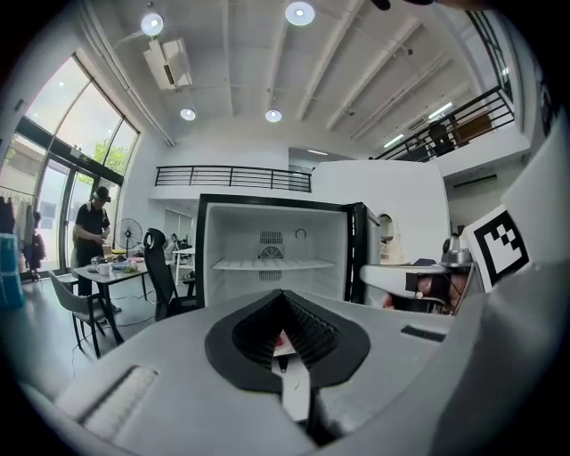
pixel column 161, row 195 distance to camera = 3.7 m
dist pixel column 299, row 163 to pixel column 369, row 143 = 3.8 m
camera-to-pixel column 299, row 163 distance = 5.0 m
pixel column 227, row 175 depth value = 4.3 m
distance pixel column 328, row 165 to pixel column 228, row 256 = 4.2 m
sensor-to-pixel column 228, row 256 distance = 0.5 m
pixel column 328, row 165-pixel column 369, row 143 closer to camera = pixel column 328, row 165
